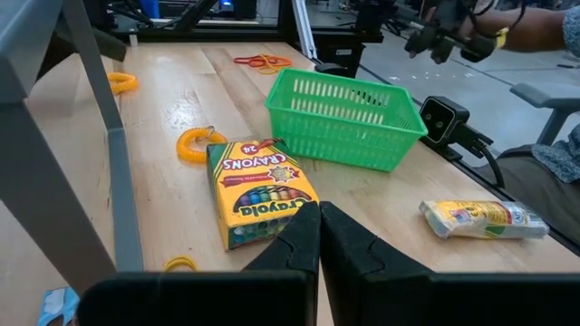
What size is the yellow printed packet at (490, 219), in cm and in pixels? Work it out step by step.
Real span ≈ 10.1 cm
Opposite edges: (426, 219), (542, 219)
Span in pixels = 542 - 426 = 116 px
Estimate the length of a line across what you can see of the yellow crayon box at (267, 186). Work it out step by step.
Real span ≈ 7.3 cm
Opposite edges: (215, 198), (306, 178)
Span in pixels = sqrt((306 - 215)^2 + (198 - 178)^2) = 93 px
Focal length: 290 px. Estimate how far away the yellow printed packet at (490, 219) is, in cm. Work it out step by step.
Distance = focal length * real span / span in pixels = 290 * 10.1 / 116 = 25.2 cm
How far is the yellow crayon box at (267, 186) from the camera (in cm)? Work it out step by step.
Distance = focal length * real span / span in pixels = 290 * 7.3 / 93 = 22.8 cm
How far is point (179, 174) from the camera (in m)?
0.27
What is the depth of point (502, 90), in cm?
299.6
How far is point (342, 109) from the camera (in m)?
0.37
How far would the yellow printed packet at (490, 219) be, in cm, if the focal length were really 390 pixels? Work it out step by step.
Distance = focal length * real span / span in pixels = 390 * 10.1 / 116 = 34.0 cm
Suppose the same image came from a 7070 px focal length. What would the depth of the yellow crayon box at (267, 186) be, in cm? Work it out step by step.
Distance = focal length * real span / span in pixels = 7070 * 7.3 / 93 = 555.0 cm
